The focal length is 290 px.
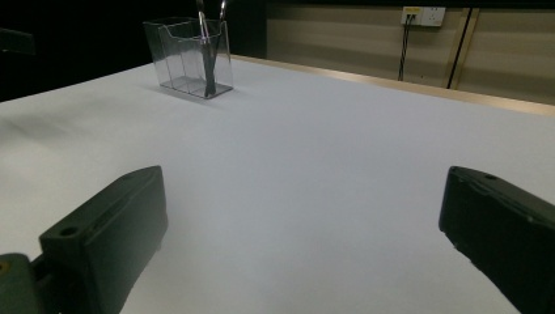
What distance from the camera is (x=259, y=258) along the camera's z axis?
0.611 feet

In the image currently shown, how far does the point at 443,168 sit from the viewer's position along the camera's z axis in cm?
25.7

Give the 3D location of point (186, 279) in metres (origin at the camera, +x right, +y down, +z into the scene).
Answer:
(-0.056, 0.076, 0.175)

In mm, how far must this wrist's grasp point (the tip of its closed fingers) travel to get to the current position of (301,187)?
134

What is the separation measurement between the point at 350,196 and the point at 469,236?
160 millimetres

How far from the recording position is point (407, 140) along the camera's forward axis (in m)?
0.299

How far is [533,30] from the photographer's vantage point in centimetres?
108.7

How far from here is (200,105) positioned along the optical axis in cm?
40.6

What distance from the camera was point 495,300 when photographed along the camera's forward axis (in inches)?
6.09

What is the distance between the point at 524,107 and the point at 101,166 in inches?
21.17

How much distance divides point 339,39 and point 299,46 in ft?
0.805

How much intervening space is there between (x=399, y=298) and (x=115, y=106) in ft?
1.407

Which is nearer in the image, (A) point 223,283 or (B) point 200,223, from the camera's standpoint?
(A) point 223,283

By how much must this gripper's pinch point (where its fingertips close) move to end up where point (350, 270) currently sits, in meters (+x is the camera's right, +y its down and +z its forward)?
(0.037, 0.064, 0.063)

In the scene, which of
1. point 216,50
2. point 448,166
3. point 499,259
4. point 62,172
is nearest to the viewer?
point 499,259

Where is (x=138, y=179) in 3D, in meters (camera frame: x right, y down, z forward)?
(-0.039, 0.007, 0.079)

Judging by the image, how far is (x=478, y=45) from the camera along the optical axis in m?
1.197

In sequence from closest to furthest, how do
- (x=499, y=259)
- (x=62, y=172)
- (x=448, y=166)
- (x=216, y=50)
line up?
(x=499, y=259), (x=448, y=166), (x=62, y=172), (x=216, y=50)

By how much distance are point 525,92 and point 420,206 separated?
138.5 cm

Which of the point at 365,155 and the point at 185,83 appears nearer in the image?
the point at 365,155

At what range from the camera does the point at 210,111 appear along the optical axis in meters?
0.384

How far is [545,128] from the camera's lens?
30.5 centimetres

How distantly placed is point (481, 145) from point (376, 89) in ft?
0.587

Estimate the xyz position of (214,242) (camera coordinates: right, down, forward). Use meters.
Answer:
(-0.044, 0.060, 0.199)

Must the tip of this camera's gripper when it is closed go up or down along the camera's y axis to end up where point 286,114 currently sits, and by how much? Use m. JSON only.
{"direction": "up", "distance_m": 0.061}

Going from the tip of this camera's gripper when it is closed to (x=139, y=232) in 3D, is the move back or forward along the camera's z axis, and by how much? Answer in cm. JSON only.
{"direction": "back", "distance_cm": 3.8}

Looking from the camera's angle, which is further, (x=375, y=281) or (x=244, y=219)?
(x=244, y=219)
